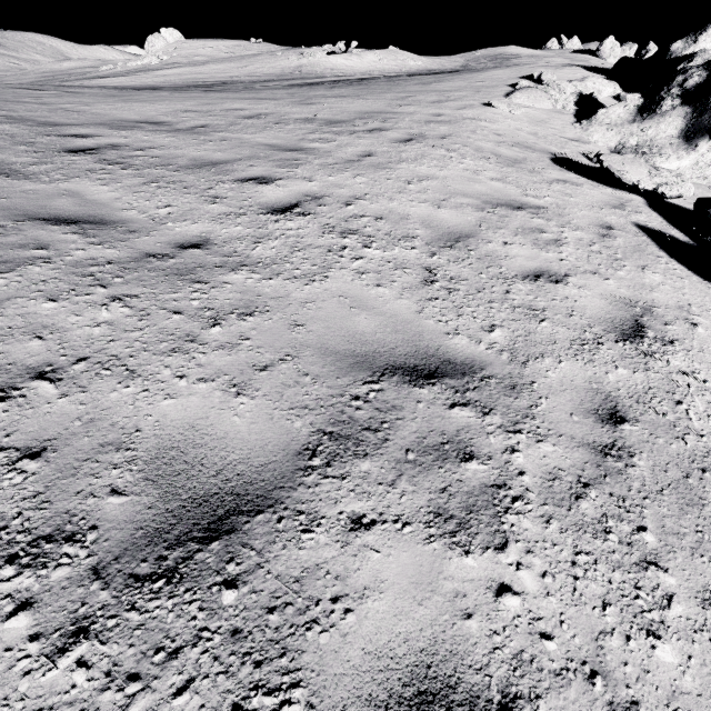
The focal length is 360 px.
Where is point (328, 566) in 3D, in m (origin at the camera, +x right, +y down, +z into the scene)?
(-0.12, 0.93, 1.58)

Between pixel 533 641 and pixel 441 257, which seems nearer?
pixel 533 641

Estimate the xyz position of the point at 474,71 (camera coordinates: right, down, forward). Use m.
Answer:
(5.35, -12.73, 15.94)

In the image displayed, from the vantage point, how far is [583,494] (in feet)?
6.70

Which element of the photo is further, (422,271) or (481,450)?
(422,271)

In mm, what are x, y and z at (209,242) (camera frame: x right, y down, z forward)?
(-1604, -1238, 3902)

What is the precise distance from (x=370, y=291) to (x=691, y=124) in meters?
10.9

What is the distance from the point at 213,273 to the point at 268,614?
2.85 meters

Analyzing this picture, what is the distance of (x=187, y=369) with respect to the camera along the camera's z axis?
238cm

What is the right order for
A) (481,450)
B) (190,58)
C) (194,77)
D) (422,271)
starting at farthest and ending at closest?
1. (190,58)
2. (194,77)
3. (422,271)
4. (481,450)

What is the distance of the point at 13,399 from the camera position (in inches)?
79.1

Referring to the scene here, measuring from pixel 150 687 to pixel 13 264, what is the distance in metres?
3.46

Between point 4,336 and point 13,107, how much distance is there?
1025 cm

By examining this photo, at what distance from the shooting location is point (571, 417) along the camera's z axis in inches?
99.6

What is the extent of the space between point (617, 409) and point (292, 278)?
2.96m

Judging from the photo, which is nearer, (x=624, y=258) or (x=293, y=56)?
(x=624, y=258)

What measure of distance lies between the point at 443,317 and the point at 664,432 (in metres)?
1.83

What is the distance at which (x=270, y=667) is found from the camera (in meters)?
1.29

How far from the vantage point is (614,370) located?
300 cm

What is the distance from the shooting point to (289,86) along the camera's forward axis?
1572 centimetres

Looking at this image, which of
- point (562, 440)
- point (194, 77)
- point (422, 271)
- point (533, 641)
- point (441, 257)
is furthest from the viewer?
point (194, 77)

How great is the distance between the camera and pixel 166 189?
481 centimetres

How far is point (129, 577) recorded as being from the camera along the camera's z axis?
1.44m
